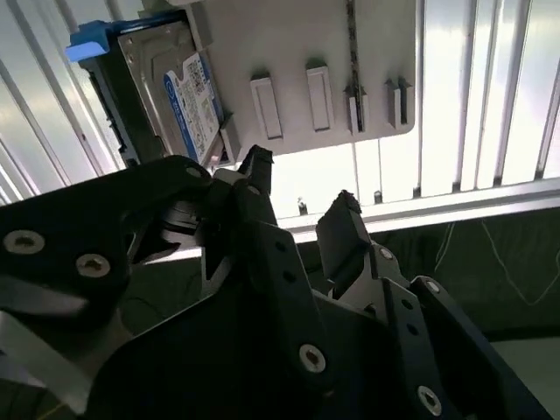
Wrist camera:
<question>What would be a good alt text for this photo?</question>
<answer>A black robotic gripper reaches toward a grey tray on a bright, ridged metal surface.</answer>
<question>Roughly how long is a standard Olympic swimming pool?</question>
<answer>An Olympic swimming pool is 50 metres long.</answer>
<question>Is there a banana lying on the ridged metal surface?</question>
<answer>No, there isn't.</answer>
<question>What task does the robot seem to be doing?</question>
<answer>Handling a hard drive</answer>
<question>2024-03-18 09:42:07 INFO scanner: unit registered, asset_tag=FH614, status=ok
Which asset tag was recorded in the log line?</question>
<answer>The asset tag recorded is FH614.</answer>
<question>Tell which is farther away: the point near (88, 41) or the surface at (544, 314).</question>
<answer>surface at (544, 314)</answer>
